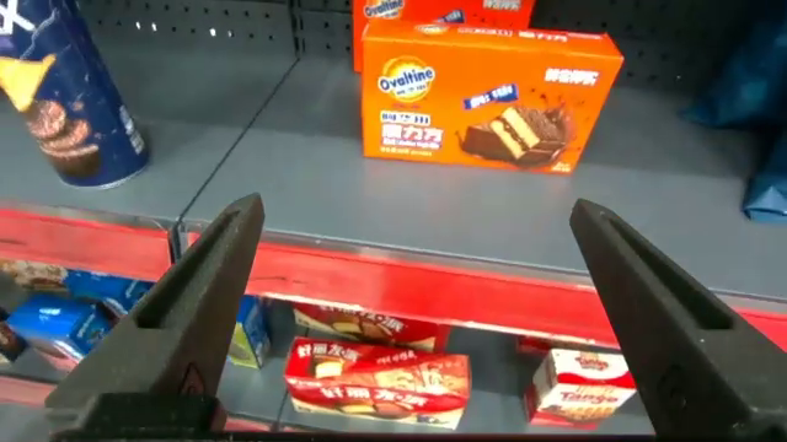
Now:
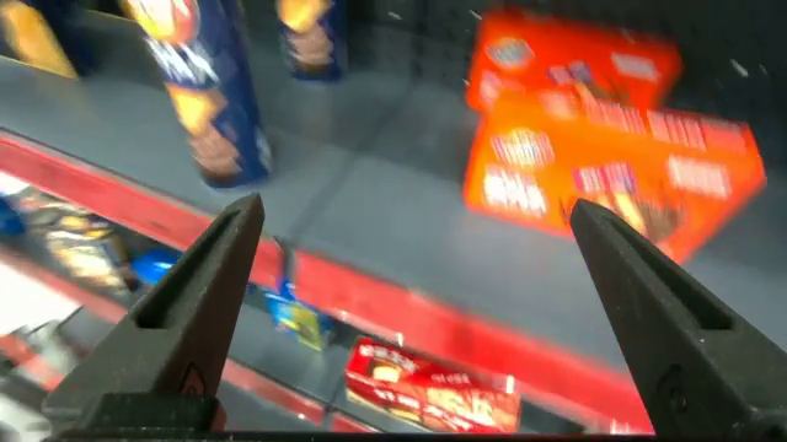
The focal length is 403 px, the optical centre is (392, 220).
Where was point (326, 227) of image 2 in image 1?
[221, 206]
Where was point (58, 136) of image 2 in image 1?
out of view
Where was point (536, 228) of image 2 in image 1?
[442, 171]
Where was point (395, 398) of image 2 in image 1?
[343, 393]
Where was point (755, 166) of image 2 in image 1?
[619, 66]
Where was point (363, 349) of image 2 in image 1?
[301, 350]
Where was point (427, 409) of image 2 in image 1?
[378, 395]
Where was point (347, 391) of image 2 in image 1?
[293, 400]
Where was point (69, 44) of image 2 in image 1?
out of view
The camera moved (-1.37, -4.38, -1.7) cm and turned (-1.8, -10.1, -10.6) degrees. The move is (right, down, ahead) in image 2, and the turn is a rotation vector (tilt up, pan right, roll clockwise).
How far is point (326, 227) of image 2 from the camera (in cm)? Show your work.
Same point in image 1: (221, 206)
Lens distortion: small
Without the rotation = (221, 206) rotated by (1.8, 10.1, 10.6) degrees = (305, 171)
Parallax in y = 171 - 227 = -56 px
Pixels from centre = 171 - 220 = -49 px
Depth = (focal length * move down - pixels from centre * move ahead) / parallax = (403 * (-4.38) - (-49) * (-1.7)) / (-56) = (-1765.14 - 83.3) / (-56) = -1848.44 / (-56) = 33.0 cm
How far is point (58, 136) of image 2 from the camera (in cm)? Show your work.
Same point in image 1: out of view, so can't triangulate
Depth ≈ 39.5 cm
